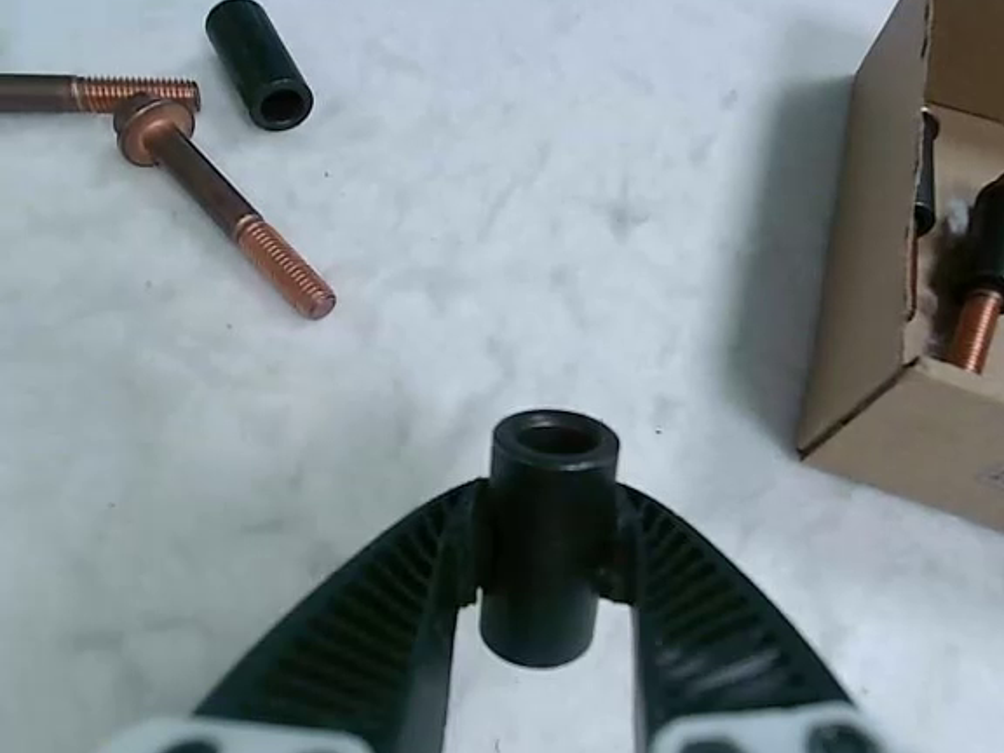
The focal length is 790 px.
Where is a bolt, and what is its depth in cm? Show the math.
Position in the image: (152, 128)
Edge pixels: (123, 103), (332, 290)
Size in the image = sqrt((332 - 123)^2 + (290 - 103)^2) = 280 px
Physical size: about 7.3 cm
Depth = focal length * physical size / size in the image = 790 * 7.3 / 280 = 20.6 cm
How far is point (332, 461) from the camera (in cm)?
18.2
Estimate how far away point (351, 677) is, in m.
0.089
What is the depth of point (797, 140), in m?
0.245
